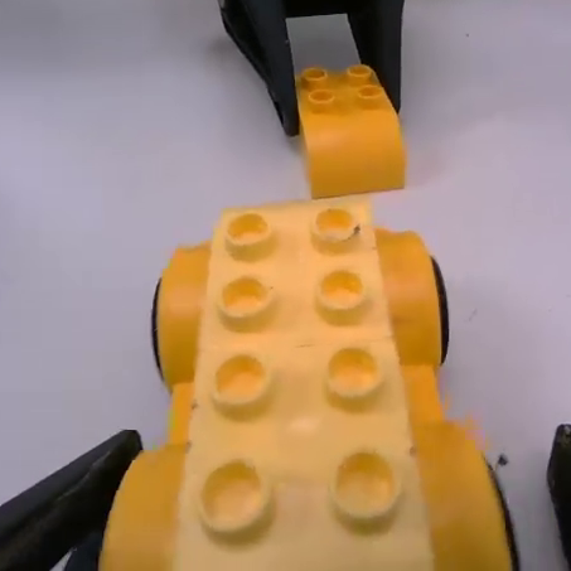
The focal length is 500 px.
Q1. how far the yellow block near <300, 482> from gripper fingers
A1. 0.033 meters

